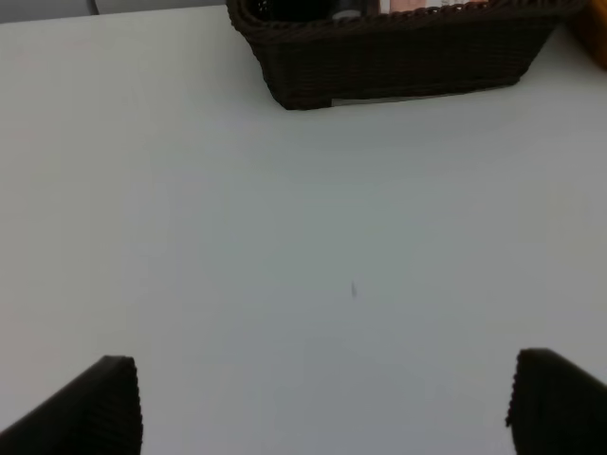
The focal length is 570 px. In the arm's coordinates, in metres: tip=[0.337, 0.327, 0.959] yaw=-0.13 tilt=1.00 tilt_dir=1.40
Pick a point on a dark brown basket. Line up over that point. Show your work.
Dark brown basket: at (470, 46)
Where the gripper would land: below the picture
Error right in the picture ≈ 0.145 m
Error up in the picture ≈ 0.353 m
Picture right, in the arm's axes = (cos(yaw), sin(yaw)) = (cos(-0.13), sin(-0.13)) = (0.992, -0.130)
Picture up, in the arm's axes = (-sin(yaw), cos(yaw)) = (0.130, 0.992)
Move = error right * picture right + error up * picture up = 0.145 * (0.992, -0.130) + 0.353 * (0.130, 0.992) = (0.190, 0.331) m
Target = tip + move = (0.337, 0.327) + (0.190, 0.331) = (0.527, 0.658) m
Distance to move = sqrt(0.190^2 + 0.331^2) = 0.382 m
Lined up before moving (within 0.02 m)? 0.382 >= 0.02, so no
